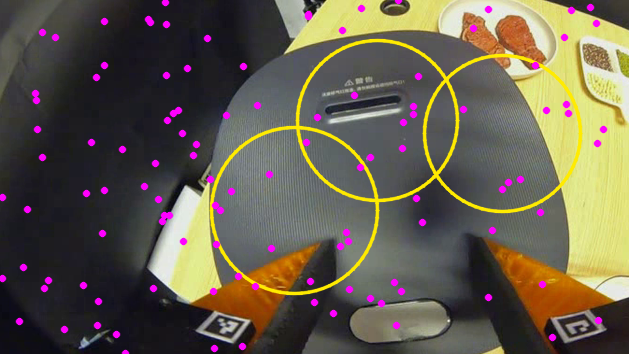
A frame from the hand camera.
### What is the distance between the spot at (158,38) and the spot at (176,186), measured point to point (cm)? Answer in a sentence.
I get 52.0 cm.

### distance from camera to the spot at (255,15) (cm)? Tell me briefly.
Roughly 89.8 cm.

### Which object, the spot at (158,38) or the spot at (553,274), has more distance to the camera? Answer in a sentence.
The spot at (158,38) lies farther out.

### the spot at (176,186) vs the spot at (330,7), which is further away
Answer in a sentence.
It's the spot at (176,186).

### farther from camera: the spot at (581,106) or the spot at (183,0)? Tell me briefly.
Probably the spot at (183,0).

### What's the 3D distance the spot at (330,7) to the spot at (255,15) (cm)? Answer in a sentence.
They're about 55.9 cm apart.

